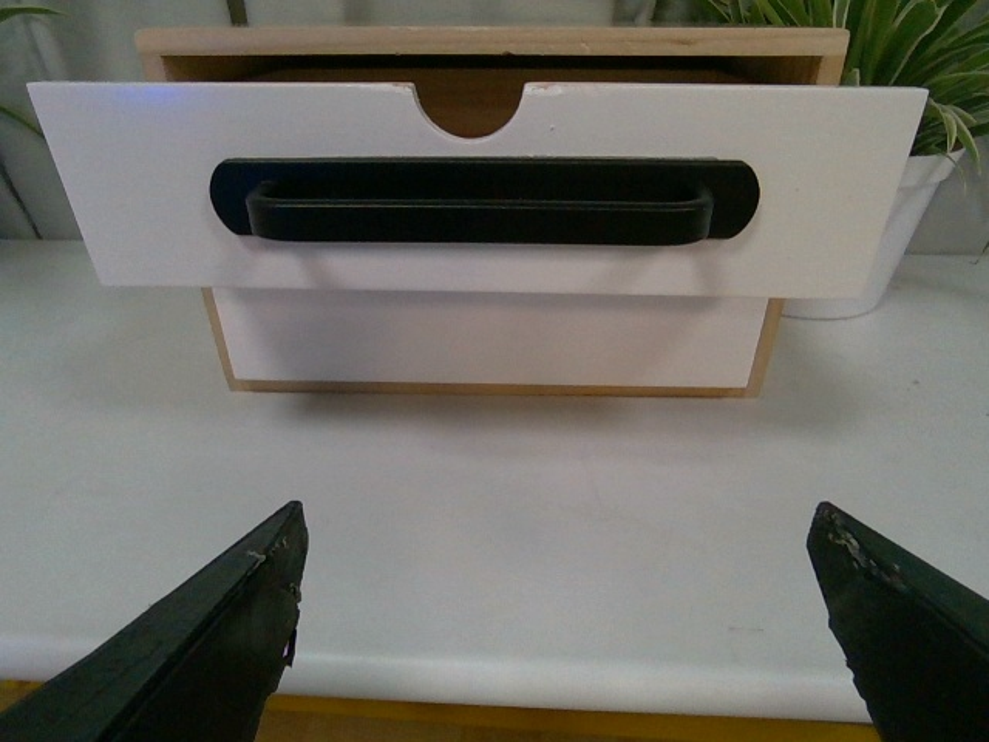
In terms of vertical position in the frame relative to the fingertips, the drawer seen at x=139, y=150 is further up.
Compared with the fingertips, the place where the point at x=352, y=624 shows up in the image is lower.
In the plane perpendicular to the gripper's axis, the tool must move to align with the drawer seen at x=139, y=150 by 143 millimeters to the left and 29 millimeters up.
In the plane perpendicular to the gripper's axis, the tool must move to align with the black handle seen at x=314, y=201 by 70 millimeters to the left and 17 millimeters up.
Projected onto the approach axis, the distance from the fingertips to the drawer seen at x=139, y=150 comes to 166 millimeters.
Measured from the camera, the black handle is 209 millimeters away.
